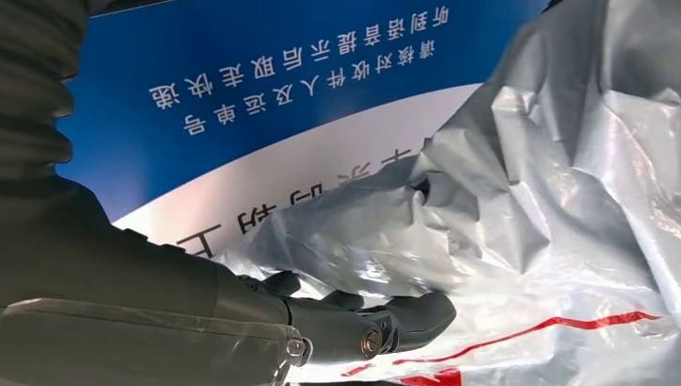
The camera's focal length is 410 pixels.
Query: how much farther is the spot at <189, 166> compared to the spot at <213, 4>
Result: 0.049 metres.
Query: Compare the depth of the spot at <164, 65> and the spot at <445, 33>. Which is farther?
Result: The spot at <445, 33>.
Query: Based on this photo, what's the distance between the spot at <213, 4> and the spot at <189, 166>?
Result: 0.099 metres.
Query: Report the depth value at the spot at <332, 134>.
Result: 0.303 metres.
Query: Work out how far the spot at <435, 121> is from the camera's viewpoint.
Result: 0.354 metres.
Query: Estimate the camera's range to the spot at <335, 2>.
Result: 0.243 metres.
